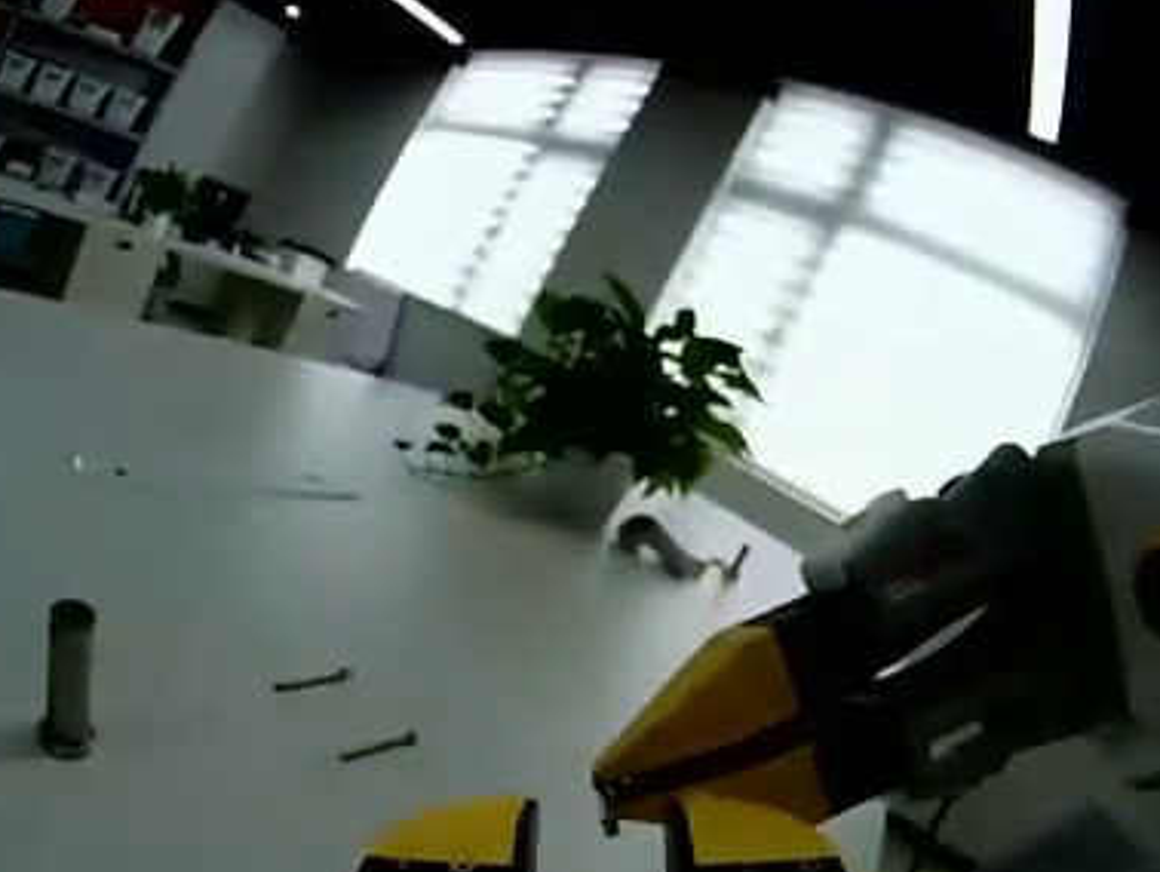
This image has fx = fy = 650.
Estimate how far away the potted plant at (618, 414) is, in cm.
100.4
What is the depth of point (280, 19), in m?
3.67
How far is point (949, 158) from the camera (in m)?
2.16
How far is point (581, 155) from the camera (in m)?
3.12
